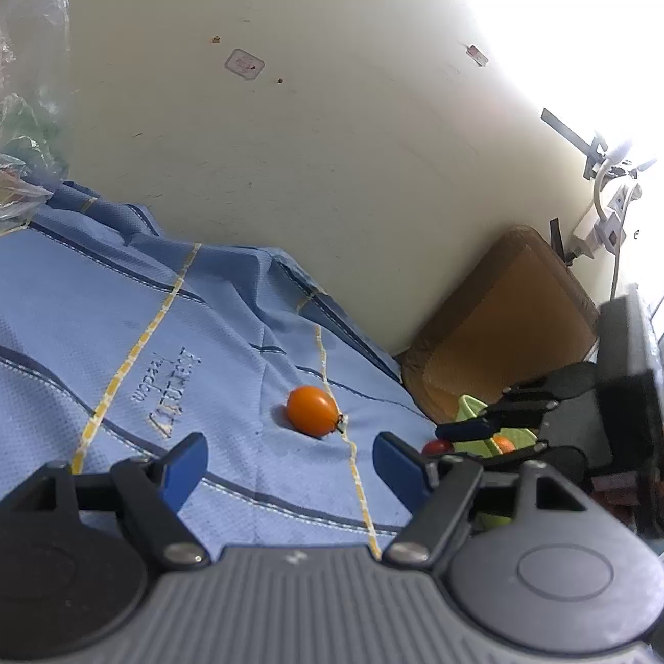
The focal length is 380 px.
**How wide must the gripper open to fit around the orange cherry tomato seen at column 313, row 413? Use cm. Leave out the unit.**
3.4

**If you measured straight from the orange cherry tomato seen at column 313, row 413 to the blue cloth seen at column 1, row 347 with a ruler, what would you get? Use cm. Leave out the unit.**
18.4

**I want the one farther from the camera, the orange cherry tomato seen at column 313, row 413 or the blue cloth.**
orange cherry tomato

